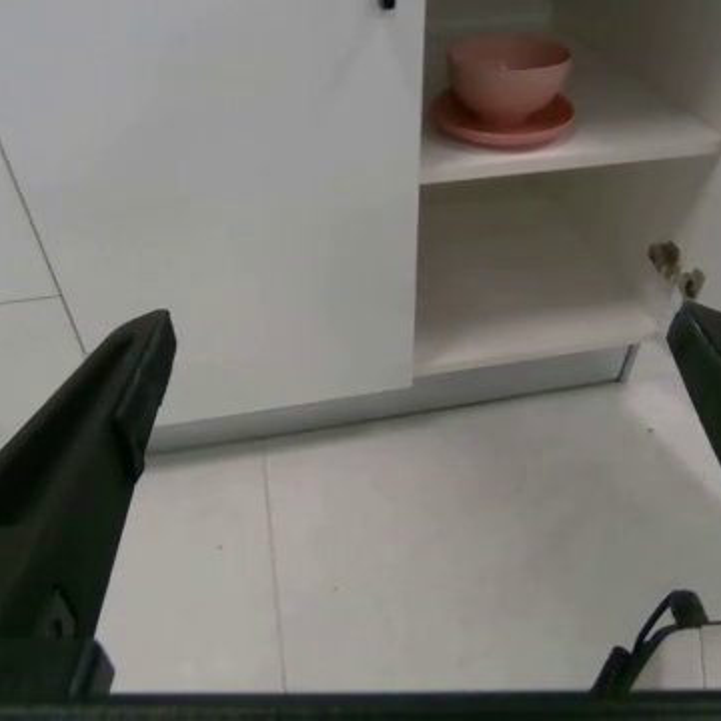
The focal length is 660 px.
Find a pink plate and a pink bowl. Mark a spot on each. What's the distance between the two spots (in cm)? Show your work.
Pink plate: at (545, 127), depth ≈ 74.4 cm
Pink bowl: at (509, 87), depth ≈ 72.4 cm
Offset across the image ≈ 5.8 cm
Depth offset = 74.4 - 72.4 = 2.0 cm
Straight-line distance = sqrt(offset across the image^2 + depth offset^2) = sqrt(5.8^2 + 2.0^2) = 6.1 cm
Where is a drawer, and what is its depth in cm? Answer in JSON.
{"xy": [3, 349], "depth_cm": 71.8}
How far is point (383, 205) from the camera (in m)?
0.679
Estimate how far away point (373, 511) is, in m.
0.856
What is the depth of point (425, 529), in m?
0.840
